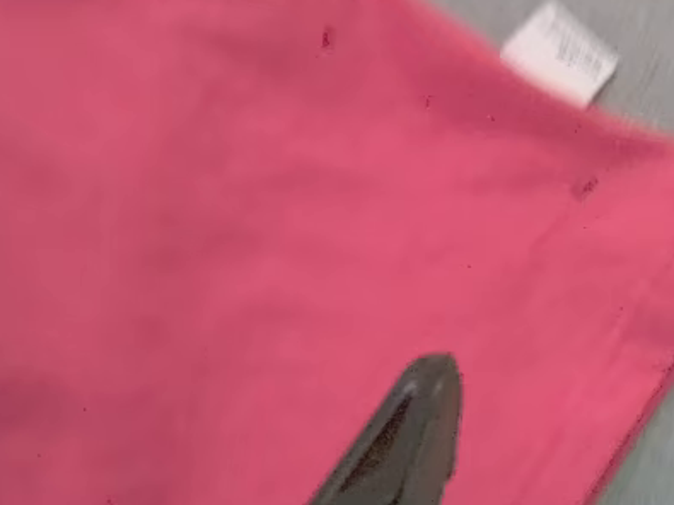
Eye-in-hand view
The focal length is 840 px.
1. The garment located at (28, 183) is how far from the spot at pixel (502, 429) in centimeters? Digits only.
10.9
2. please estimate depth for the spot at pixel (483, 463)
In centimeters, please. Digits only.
17.4
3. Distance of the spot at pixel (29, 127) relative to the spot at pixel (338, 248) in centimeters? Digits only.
6.8
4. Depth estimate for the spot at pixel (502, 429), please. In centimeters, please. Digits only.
17.7
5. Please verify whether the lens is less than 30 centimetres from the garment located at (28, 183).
yes
